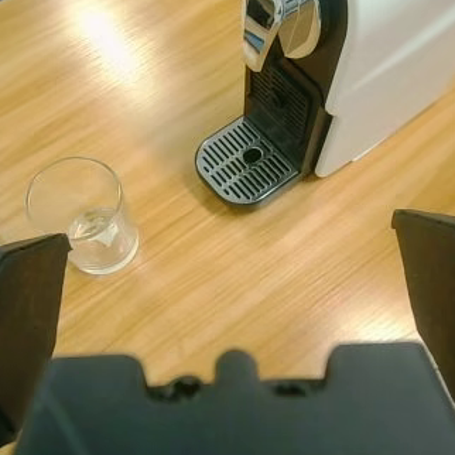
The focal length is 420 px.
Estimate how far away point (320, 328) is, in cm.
36.4
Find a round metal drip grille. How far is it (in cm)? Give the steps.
Pixel: (238, 161)
Edges: (212, 135), (271, 194)
Span in pixels = √((271 − 212)² + (194 − 135)²) = 83 px
Physical span ≈ 8.2 cm
Depth = focal length × physical span / span in pixels = 420 × 8.2 / 83 = 41.5 cm
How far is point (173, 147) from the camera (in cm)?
42.8
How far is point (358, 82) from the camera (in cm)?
29.4
